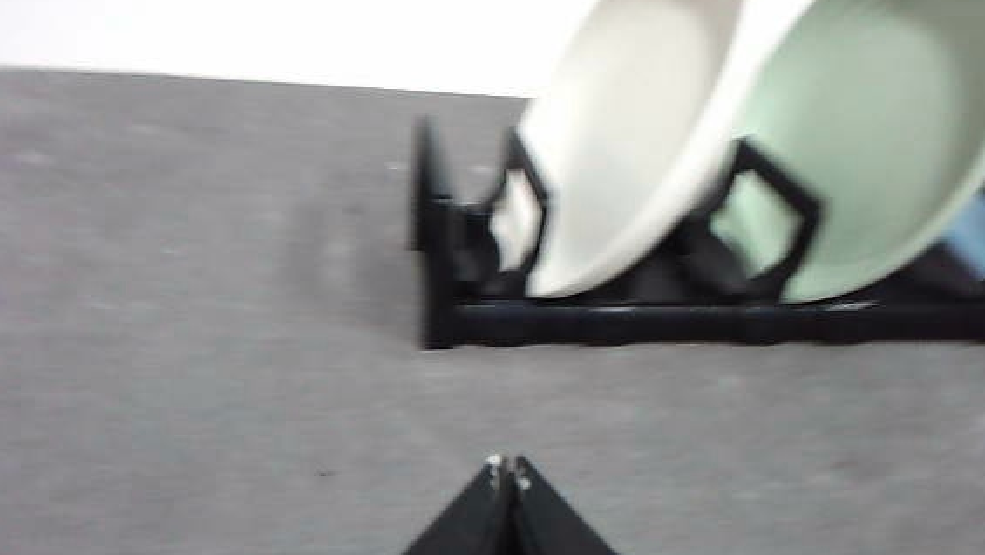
Tell me how to nudge the arm so it's aiming right at the cream-white plate @ 635,98.
A: 0.067 m to the right and 0.037 m down
B: 0.067 m to the right and 0.037 m up
C: 0.067 m to the left and 0.037 m down
D: 0.067 m to the left and 0.037 m up
B: 0.067 m to the right and 0.037 m up
Tell me how to nudge the arm so it's aiming right at the green plate @ 888,98.
A: 0.201 m to the left and 0.036 m up
B: 0.201 m to the right and 0.036 m up
C: 0.201 m to the left and 0.036 m down
D: 0.201 m to the right and 0.036 m down
B: 0.201 m to the right and 0.036 m up
Which way is the plate rack @ 635,322 from the fingertips, left or right, and how far?
A: 0.064 m to the right
B: 0.064 m to the left
A: 0.064 m to the right
